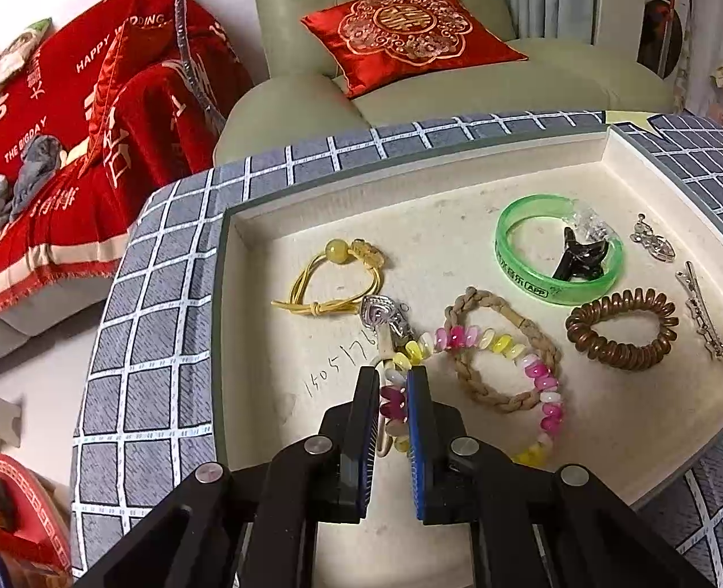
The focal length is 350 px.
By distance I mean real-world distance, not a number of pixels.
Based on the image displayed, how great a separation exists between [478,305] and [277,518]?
137 mm

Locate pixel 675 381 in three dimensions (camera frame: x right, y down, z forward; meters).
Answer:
(0.151, 0.044, 0.117)

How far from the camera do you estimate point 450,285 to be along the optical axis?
177 mm

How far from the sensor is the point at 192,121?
1.904 ft

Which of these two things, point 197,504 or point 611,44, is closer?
point 197,504

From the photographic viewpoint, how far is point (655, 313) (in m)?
0.131

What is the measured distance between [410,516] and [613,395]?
0.336 ft

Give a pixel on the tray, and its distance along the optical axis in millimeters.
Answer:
(254, 296), 193 millimeters

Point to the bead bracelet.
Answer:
[540,382]

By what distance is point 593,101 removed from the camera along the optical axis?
480mm

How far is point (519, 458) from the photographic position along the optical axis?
0.114 metres

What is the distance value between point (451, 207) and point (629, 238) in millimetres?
120

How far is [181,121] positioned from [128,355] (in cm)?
57.3

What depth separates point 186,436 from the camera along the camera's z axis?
15.4 centimetres

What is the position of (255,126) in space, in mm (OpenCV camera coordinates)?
(-173, -260, 497)

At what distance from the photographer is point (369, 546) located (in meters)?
0.112

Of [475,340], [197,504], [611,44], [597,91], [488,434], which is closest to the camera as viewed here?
[197,504]

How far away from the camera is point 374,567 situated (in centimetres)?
10.6

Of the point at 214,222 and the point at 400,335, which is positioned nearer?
the point at 400,335
